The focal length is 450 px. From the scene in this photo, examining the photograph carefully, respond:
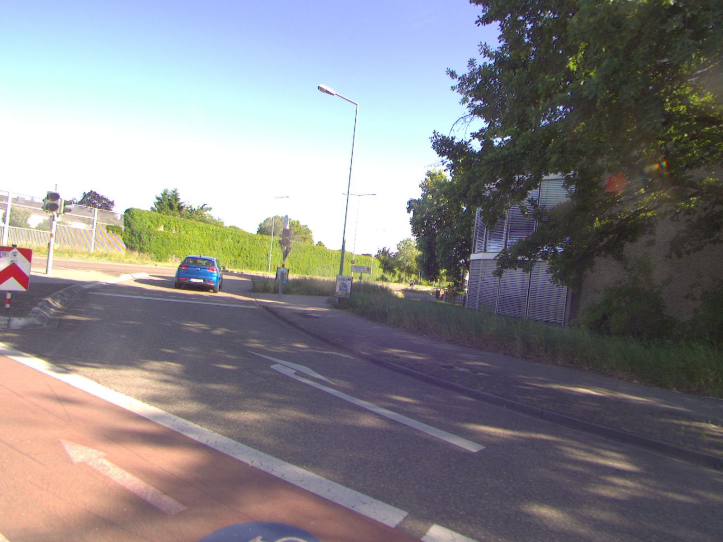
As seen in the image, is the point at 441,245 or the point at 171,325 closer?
the point at 171,325

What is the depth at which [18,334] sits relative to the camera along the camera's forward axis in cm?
727

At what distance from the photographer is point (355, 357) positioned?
9001mm

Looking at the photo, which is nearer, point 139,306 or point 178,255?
point 139,306

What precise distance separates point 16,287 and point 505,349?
10.0 metres

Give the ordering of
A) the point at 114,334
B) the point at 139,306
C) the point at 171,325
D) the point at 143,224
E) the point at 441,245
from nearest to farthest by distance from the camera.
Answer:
the point at 114,334 → the point at 171,325 → the point at 139,306 → the point at 441,245 → the point at 143,224

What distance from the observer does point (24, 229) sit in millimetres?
53177

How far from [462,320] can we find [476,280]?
32.6 ft

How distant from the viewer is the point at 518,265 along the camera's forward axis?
10907mm

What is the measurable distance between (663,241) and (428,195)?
753 inches

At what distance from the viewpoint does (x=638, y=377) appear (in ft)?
28.2

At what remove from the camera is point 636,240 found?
14.8 meters

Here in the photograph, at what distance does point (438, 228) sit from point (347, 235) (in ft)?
49.7

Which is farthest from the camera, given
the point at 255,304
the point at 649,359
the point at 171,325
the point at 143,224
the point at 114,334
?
the point at 143,224

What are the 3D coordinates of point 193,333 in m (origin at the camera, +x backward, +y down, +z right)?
(-9.43, 1.25, -3.51)

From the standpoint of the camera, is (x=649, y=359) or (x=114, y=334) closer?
(x=114, y=334)

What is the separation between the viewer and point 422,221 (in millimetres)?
31548

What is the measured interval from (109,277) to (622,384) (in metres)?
20.0

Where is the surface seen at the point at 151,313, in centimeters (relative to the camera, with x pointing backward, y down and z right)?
(-1144, 104, -530)

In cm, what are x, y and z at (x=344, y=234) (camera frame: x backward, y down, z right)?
(-1877, -146, -70)

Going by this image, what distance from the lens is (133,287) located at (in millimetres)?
17537

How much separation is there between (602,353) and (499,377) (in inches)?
126

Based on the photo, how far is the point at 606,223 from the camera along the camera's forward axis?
1390 centimetres
